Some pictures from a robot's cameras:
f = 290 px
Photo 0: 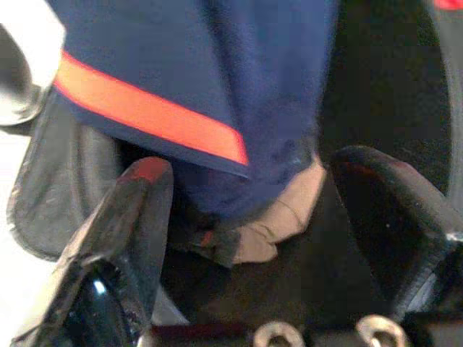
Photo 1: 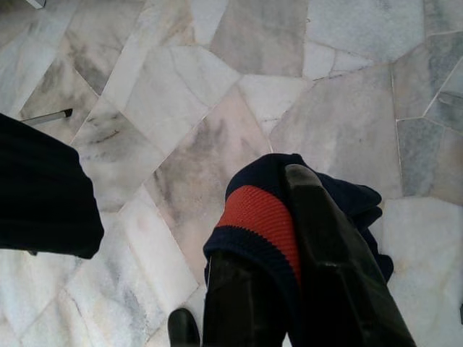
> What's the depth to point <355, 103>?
0.694 metres
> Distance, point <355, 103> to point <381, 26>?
0.215 metres
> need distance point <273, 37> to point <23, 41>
1.029 metres
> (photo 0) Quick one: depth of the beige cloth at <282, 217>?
0.315 metres
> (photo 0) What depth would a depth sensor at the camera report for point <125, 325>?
0.065 metres
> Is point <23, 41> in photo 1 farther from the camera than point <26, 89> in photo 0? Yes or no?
yes
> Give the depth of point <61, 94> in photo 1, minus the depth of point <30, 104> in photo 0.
0.705 metres
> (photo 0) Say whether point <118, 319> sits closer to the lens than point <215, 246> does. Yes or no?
yes
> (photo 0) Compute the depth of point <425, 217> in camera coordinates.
0.061 metres
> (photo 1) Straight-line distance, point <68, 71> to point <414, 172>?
1.123 metres
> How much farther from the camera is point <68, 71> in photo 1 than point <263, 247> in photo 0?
0.731 metres
